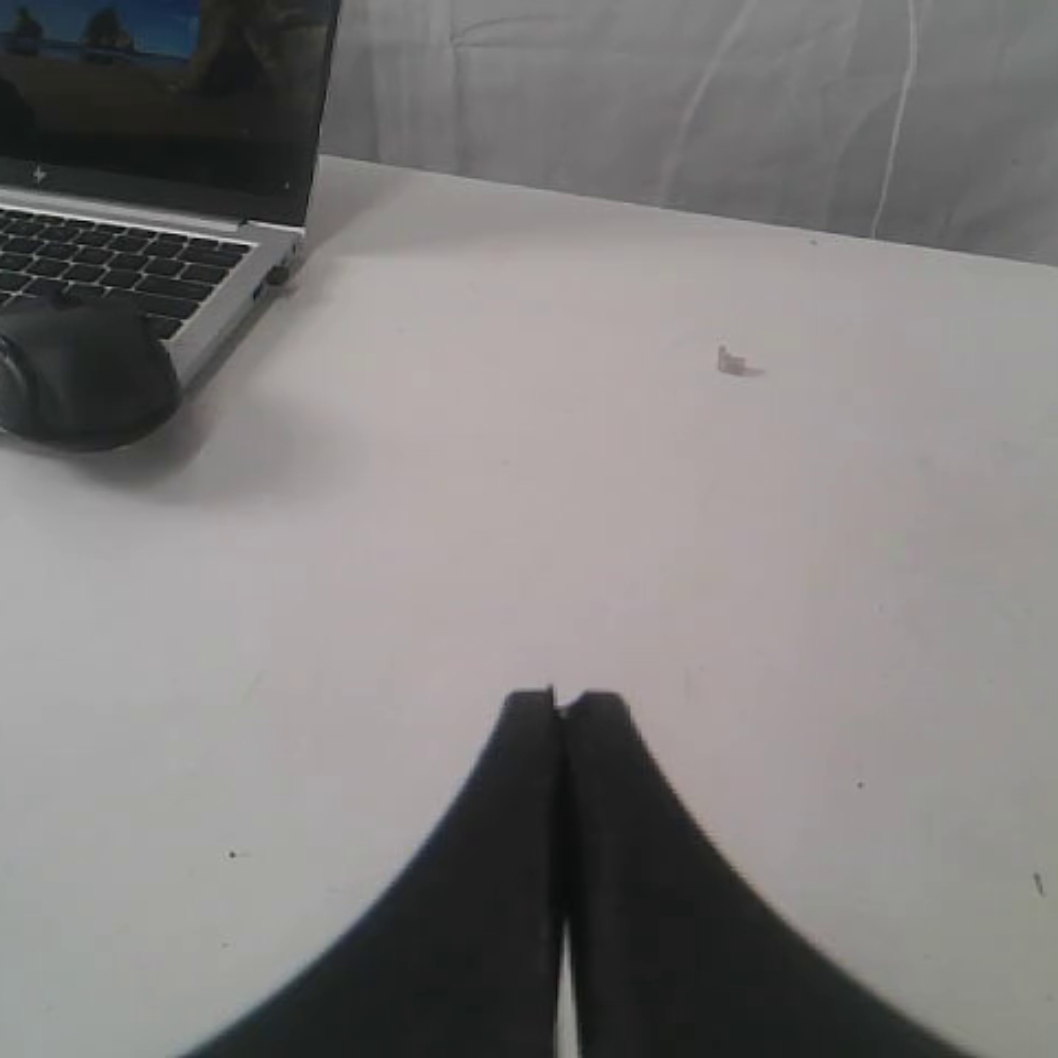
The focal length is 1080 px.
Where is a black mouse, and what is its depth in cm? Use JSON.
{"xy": [84, 375], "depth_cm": 40.8}
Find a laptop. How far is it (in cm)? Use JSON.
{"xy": [84, 148], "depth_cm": 57.7}
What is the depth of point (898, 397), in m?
0.52
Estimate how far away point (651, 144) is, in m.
0.76
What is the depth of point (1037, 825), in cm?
33.2
